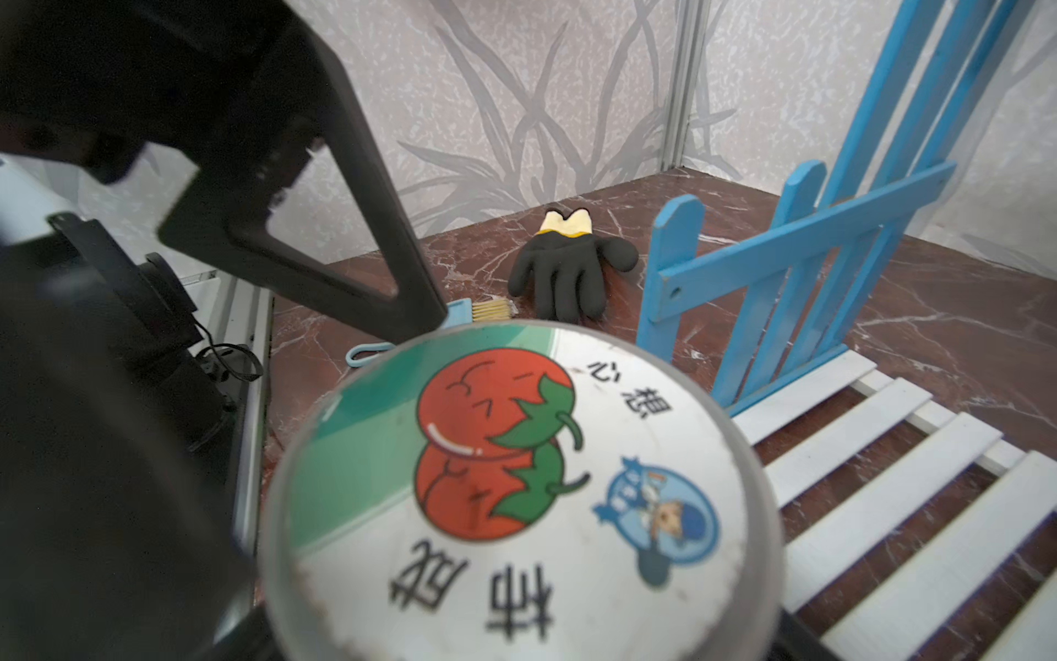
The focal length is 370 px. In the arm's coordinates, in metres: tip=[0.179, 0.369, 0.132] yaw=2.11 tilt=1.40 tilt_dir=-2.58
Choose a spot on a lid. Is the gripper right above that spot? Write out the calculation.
Lid: pixel (501, 411)
Going straight down, the gripper lands at: (519, 545)
Error right in the picture ~ 0.001 m
Error up in the picture ~ 0.004 m
Picture right, in the arm's axes = (cos(yaw), sin(yaw)) = (cos(2.11), sin(2.11)) = (-0.513, 0.858)
Picture up, in the arm's axes = (-sin(yaw), cos(yaw)) = (-0.858, -0.513)
Move = error right * picture right + error up * picture up = 0.001 * (-0.513, 0.858) + 0.004 * (-0.858, -0.513) = (-0.004, -0.001) m
Goal = tip + move = (0.179, 0.369) + (-0.004, -0.001) = (0.175, 0.368) m
Distance to move = sqrt((-0.004)**2 + (-0.001)**2) = 0.004 m
Lined up (within 0.02 m)? 0.004 < 0.02, so yes
